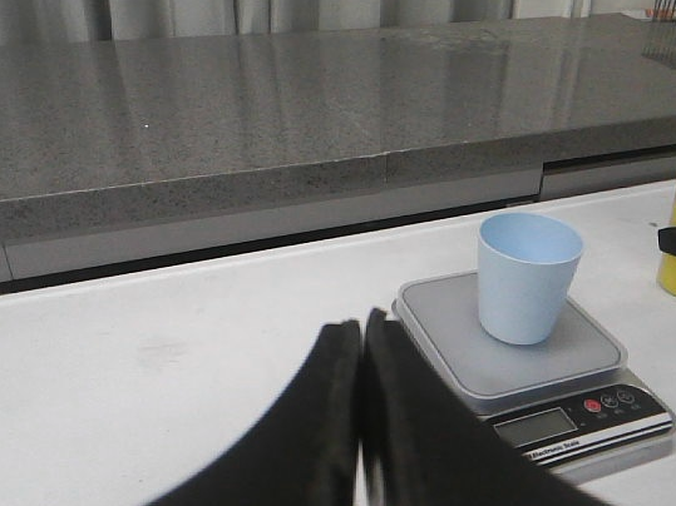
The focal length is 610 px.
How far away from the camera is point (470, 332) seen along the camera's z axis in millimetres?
489

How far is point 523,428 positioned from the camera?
42.4cm

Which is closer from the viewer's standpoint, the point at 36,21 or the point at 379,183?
the point at 379,183

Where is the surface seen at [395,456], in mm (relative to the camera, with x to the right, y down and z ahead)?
(7, 25, 76)

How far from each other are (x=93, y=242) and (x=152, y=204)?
0.225 feet

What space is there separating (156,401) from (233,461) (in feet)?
1.427

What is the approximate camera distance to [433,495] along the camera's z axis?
0.213 feet

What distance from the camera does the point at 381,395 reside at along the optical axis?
9.3 centimetres

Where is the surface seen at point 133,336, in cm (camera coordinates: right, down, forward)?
(-17.6, 7.1, 54.5)

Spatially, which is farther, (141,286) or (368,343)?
(141,286)

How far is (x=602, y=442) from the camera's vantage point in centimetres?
41.6

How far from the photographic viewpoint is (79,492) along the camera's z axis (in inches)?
16.23

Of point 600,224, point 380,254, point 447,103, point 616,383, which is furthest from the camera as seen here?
point 447,103

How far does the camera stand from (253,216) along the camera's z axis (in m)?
0.647

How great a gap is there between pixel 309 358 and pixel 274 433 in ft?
0.083

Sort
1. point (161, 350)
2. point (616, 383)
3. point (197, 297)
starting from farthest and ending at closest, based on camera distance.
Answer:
1. point (197, 297)
2. point (161, 350)
3. point (616, 383)

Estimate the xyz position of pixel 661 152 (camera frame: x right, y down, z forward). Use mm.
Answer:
(427, -133, 796)

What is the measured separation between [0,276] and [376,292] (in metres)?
0.353

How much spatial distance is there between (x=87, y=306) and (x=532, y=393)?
39.8cm

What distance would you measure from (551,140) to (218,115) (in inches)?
15.78

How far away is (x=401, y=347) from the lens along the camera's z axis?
107mm

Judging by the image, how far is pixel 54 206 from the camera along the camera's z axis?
0.570 metres

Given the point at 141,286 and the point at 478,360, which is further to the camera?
the point at 141,286
